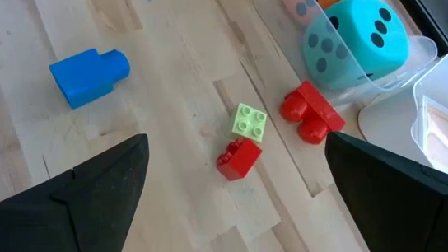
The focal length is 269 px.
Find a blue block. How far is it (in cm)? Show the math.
Position in the image: (89, 76)
Endpoints: (59, 88), (126, 58)
Size in the image = √((126 − 59)² + (88 − 58)²) = 73 px
Physical size ≈ 5.9 cm
Depth = focal length × physical size / size in the image = 269 × 5.9 / 73 = 21.7 cm
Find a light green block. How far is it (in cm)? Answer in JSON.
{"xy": [250, 121], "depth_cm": 26.4}
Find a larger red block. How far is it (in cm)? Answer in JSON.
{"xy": [310, 112], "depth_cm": 28.6}
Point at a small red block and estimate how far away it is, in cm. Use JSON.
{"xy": [238, 157], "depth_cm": 23.3}
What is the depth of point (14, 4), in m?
0.25
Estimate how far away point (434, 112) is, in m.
0.33
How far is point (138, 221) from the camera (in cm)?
21.9
